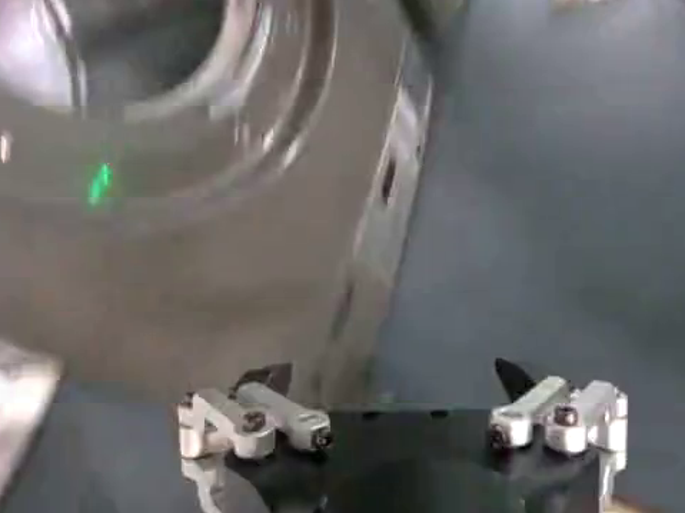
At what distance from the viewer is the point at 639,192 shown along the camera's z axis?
548 mm

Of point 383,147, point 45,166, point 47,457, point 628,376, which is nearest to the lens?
point 45,166

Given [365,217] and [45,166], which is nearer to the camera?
[45,166]

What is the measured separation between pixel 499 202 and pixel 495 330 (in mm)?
187

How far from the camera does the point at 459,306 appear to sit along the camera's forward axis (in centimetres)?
61.5

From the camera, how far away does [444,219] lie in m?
0.689

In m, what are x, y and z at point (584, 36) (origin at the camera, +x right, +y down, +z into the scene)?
(0.367, -0.334, 0.688)

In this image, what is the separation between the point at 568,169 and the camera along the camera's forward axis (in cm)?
61.4

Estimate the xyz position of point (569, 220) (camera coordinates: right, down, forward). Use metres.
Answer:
(0.291, -0.046, 0.582)

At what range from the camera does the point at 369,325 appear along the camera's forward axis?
63.4 cm

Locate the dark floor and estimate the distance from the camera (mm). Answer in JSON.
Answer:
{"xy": [591, 206], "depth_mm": 574}

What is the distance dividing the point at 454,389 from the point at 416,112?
0.400m

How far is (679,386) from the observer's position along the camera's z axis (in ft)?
1.434

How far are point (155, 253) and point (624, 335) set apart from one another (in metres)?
0.477

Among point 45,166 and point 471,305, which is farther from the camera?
point 471,305

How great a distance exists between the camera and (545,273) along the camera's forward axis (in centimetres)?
56.9

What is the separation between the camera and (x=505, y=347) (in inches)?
21.86
